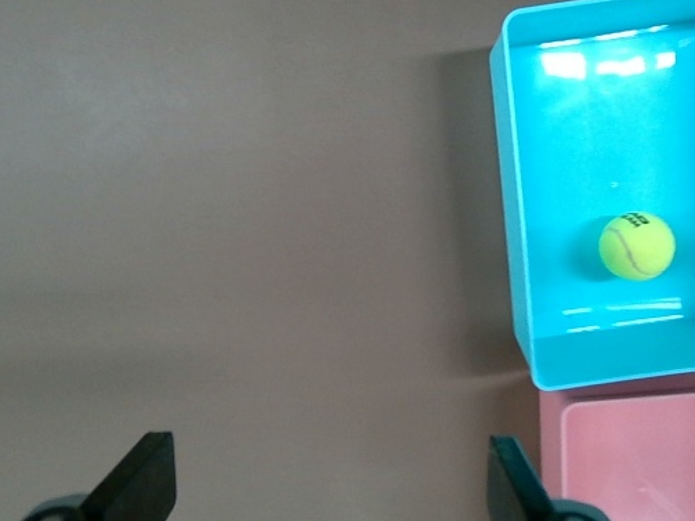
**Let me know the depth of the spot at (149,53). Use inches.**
Its depth is about 20.3 inches.

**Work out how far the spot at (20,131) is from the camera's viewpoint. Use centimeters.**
I'd say 53.8 centimeters.

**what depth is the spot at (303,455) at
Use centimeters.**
59.6 centimeters.

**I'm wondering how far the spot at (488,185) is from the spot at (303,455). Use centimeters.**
My estimate is 35.3 centimeters.

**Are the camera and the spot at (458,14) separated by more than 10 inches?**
yes

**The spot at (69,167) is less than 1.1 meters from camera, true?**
yes

